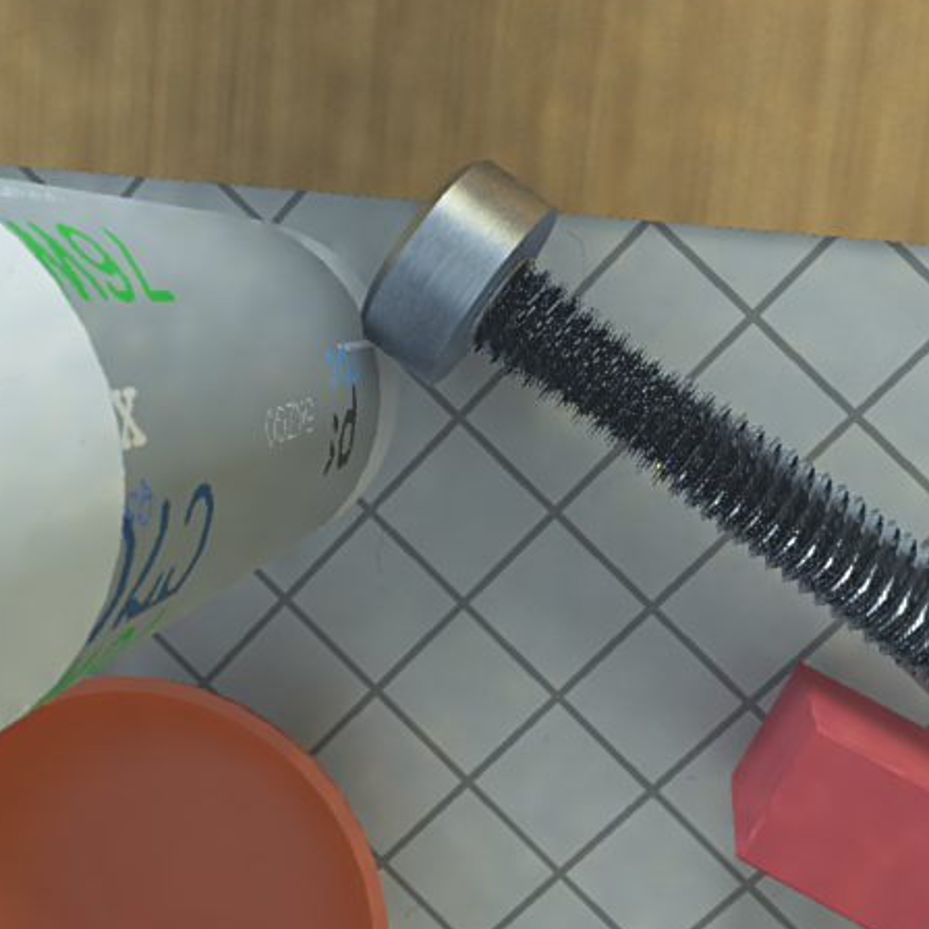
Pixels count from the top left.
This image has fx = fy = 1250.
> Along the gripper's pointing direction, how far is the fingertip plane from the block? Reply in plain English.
About 103 mm.
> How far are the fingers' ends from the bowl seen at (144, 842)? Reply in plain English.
I estimate 195 mm.
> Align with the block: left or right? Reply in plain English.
Looks like right.
